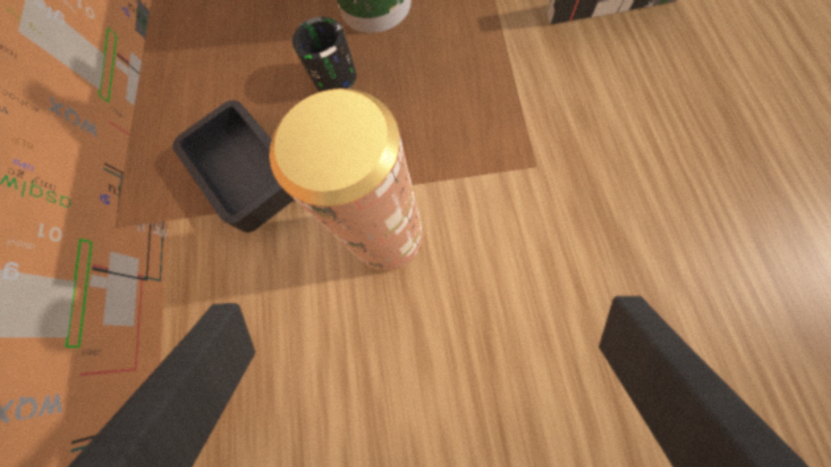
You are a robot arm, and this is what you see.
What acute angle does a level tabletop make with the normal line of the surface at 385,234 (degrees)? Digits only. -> 0
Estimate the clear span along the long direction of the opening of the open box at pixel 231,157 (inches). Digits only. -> 3
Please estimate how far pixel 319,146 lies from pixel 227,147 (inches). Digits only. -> 8
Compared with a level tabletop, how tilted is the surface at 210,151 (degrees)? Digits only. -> 0
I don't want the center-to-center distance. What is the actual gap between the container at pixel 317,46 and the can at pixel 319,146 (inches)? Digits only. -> 5
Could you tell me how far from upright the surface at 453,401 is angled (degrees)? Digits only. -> 90
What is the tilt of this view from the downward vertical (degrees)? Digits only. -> 18
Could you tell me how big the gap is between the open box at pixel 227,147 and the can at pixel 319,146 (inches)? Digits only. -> 2
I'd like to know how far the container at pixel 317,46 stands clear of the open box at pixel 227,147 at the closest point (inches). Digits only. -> 2
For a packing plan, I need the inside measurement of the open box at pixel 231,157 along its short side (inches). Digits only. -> 2
